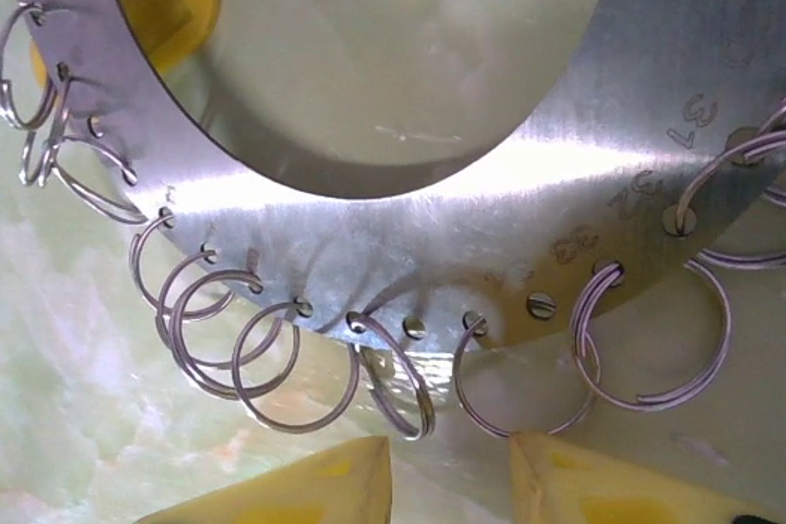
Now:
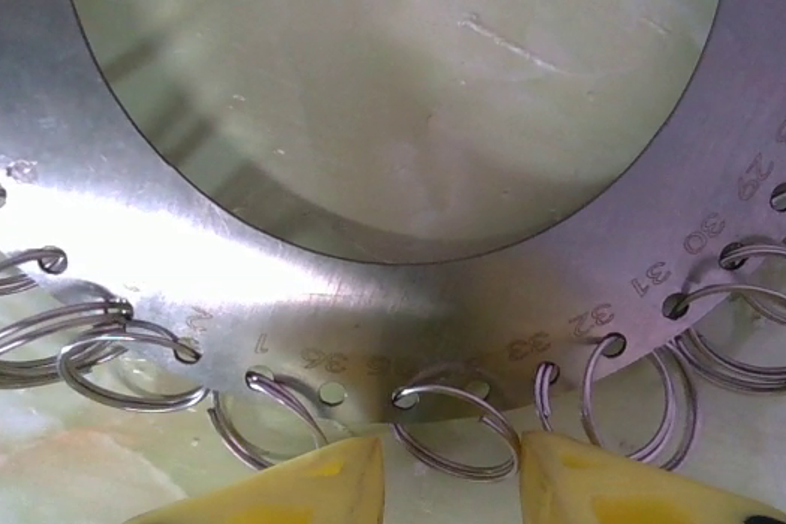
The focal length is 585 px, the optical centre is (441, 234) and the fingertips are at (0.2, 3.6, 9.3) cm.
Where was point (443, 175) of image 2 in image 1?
[467, 32]
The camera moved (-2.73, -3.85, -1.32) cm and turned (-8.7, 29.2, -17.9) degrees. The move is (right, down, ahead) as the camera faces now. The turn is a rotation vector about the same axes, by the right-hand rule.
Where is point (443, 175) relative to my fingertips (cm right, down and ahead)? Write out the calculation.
Match in image 1: (467, 32)
Lens distortion: small
With the camera's turn undone = (467, 32) rotated by (8.7, -29.2, 17.9) degrees = (235, -128)
Parallax in y = -128 - 175 = -303 px
Pixels from centre = -128 - 234 = -362 px
Depth = (focal length * move down - pixels from centre * move ahead) / parallax = (585 * (-3.85) - (-362) * (-1.32)) / (-303) = (-2252.25 - 477.84) / (-303) = -2730.09 / (-303) = 9.0 cm
Right of the camera = (x - centre x) * depth / focal length = (443 - 441) * 9.0 / 585 = 0.0 cm
Down from the camera = (y - centre y) * depth / focal length = (175 - 234) * 9.0 / 585 = -0.9 cm
From the fingertips = (right, down, depth) - fingertips = (0.0, -0.9, 9.0) - (0.2, 3.6, 9.3) = (-0.2, -4.5, -0.3) cm
Is that point where the fingertips would close? no
